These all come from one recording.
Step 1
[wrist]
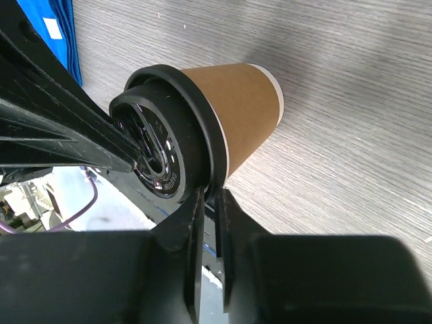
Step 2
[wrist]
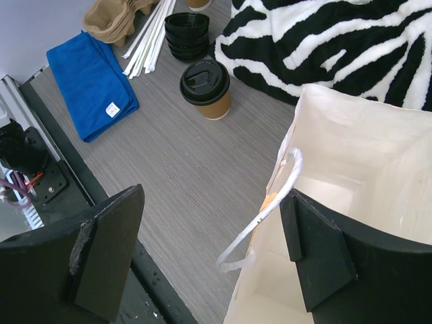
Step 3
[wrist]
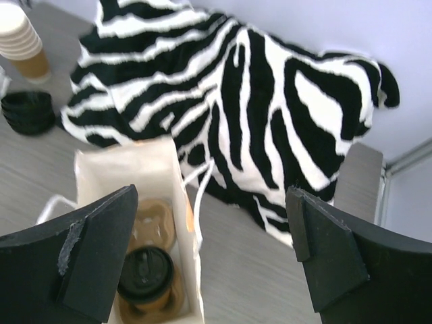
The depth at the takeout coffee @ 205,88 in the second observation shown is 44 cm.
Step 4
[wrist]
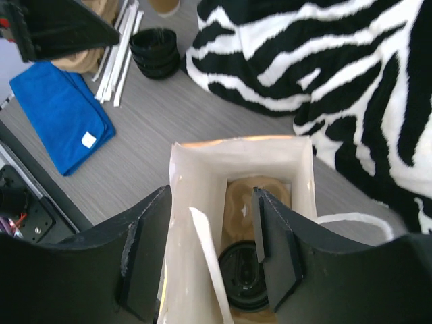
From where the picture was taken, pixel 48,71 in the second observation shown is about 68 cm away.
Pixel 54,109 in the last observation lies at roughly 60 cm from the camera.
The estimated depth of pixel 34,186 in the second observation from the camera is 57 cm.
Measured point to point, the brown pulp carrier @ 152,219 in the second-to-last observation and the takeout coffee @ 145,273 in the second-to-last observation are 15 cm apart.
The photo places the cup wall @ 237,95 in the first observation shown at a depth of 15 cm.
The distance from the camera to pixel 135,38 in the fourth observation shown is 51 cm.
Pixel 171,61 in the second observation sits 60 cm from the camera.
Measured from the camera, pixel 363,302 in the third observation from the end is 7 cm away.
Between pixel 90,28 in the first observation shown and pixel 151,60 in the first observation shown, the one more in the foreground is pixel 151,60 in the first observation shown.
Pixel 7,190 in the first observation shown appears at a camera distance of 127 cm.
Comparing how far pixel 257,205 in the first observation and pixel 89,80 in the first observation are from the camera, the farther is pixel 89,80 in the first observation.
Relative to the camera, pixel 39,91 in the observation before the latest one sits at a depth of 57 cm.
